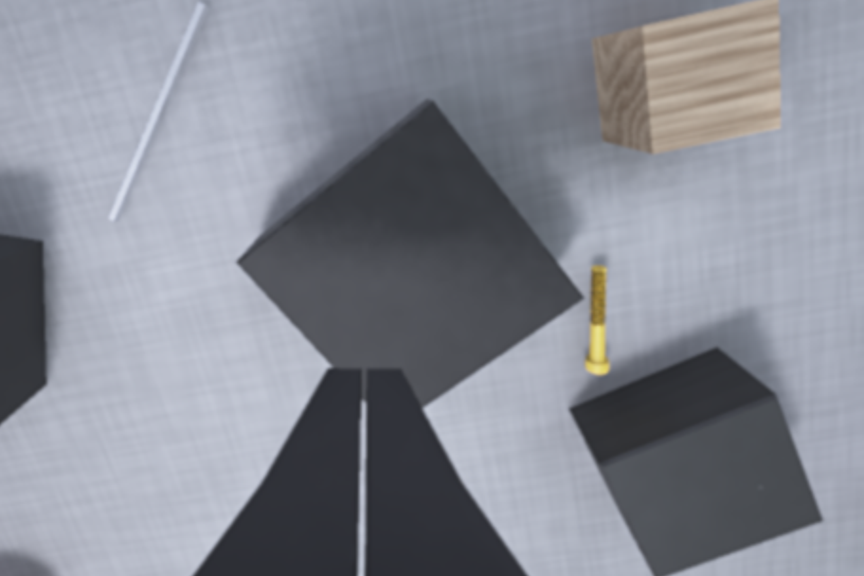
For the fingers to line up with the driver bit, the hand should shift 0.064 m left.
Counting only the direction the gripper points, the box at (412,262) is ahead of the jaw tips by 0.045 m.
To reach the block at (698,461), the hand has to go right.
